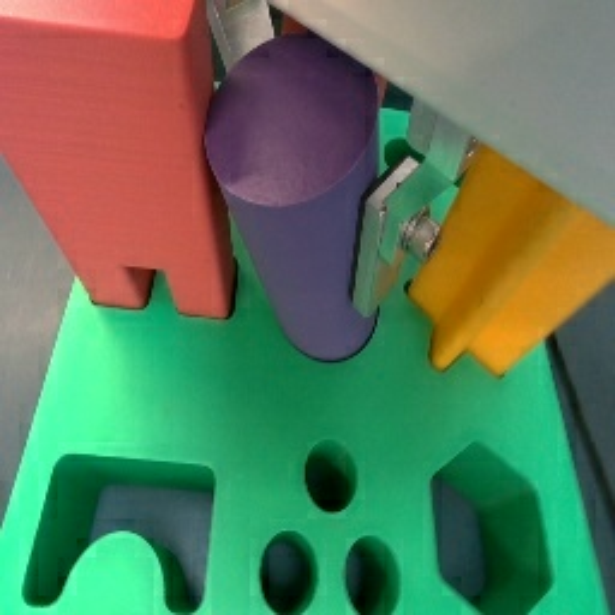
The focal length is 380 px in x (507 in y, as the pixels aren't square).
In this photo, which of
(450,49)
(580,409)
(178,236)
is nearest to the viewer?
(450,49)

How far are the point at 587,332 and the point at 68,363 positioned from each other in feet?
0.944

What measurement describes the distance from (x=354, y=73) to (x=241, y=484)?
0.117 meters

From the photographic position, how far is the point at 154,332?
0.549ft

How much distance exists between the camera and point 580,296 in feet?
0.424

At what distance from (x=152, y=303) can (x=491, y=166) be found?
0.475 ft

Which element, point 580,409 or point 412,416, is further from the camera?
point 580,409

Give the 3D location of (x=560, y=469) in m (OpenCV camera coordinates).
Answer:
(0.115, 0.054, 0.164)

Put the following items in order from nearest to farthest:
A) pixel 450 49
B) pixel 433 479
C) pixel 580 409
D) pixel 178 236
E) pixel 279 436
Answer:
pixel 450 49 < pixel 178 236 < pixel 279 436 < pixel 433 479 < pixel 580 409

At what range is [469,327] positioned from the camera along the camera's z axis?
15.2cm

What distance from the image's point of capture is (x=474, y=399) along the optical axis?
0.566ft

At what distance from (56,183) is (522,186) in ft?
0.488

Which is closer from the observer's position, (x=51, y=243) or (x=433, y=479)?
(x=433, y=479)

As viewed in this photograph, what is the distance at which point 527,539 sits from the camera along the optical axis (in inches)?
6.61

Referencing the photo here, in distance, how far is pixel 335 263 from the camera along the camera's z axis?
117 mm

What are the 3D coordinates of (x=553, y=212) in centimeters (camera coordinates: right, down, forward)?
(7.3, -2.1, 10.8)

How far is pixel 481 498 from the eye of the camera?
196 mm

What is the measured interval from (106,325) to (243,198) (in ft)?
0.342

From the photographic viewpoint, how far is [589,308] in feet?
0.767

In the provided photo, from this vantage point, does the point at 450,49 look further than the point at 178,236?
No

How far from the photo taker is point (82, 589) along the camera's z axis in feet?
0.423

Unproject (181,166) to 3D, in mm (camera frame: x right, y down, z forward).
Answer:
(-35, -31, 110)

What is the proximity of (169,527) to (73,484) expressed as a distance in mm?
43
